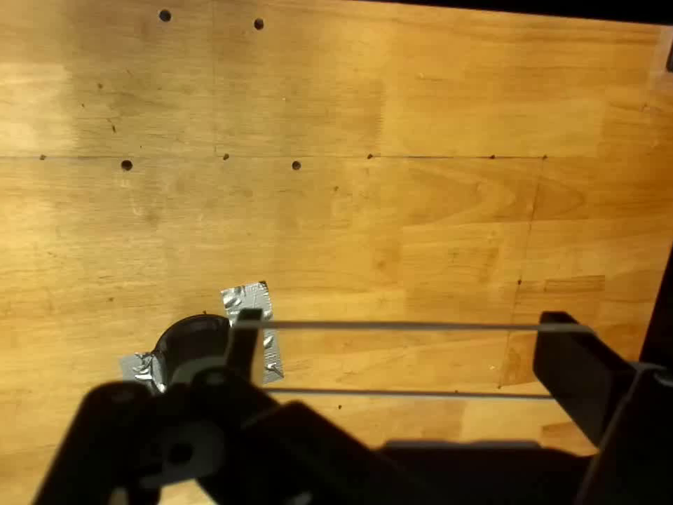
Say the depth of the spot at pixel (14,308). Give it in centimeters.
Approx. 46.8 cm.
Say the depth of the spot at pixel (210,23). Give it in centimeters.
Approx. 43.7 cm.
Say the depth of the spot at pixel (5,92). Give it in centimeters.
Approx. 40.6 cm.
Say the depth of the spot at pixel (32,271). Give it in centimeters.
Approx. 46.2 cm.
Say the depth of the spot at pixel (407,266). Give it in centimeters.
Approx. 58.9 cm.
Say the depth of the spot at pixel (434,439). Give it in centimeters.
Approx. 69.2 cm.
